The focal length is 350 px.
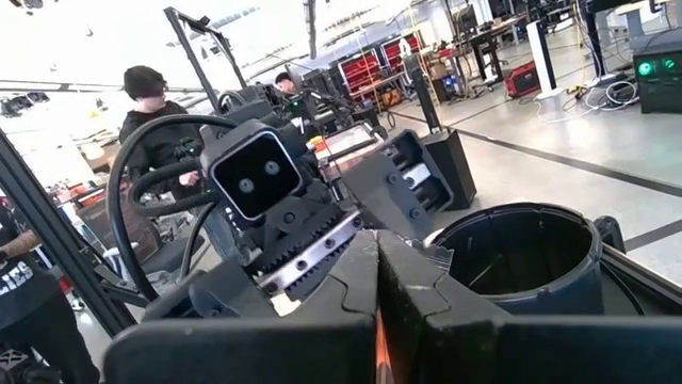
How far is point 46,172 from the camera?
3866mm

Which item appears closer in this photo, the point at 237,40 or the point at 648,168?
the point at 648,168

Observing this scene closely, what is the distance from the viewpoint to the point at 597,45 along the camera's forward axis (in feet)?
11.300

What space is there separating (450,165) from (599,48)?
2405 mm

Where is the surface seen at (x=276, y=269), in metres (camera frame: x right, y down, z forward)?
(-0.033, 0.042, 0.181)

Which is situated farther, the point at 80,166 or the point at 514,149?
the point at 80,166

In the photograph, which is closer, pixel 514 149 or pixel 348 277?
pixel 348 277

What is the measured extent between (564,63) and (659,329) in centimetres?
585.5

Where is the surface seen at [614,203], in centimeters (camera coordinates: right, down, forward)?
(156.8, 8.2, 194.6)

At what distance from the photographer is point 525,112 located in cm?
411.2

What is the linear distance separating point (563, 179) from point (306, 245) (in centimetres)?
274.7

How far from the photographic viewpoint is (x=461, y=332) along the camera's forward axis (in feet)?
0.154

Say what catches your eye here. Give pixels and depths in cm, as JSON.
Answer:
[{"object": "black bucket", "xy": [522, 256], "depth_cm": 45.0}]

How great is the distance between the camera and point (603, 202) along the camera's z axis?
6.554 feet

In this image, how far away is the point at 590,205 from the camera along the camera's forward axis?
201.6 centimetres

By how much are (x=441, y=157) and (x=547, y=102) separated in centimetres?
230.9

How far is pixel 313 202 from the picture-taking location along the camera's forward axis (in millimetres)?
195

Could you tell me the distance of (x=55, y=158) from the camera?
394.0cm
